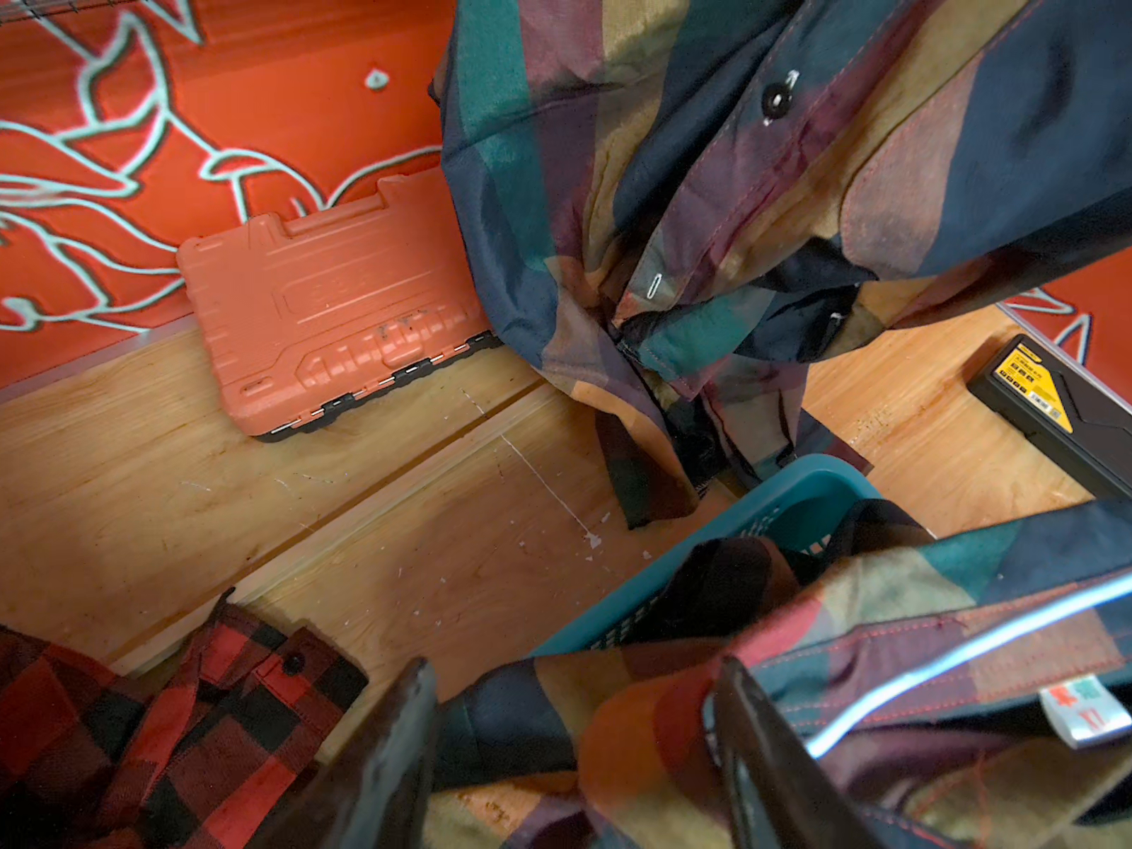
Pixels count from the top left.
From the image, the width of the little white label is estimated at 18mm.
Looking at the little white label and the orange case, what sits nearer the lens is the little white label.
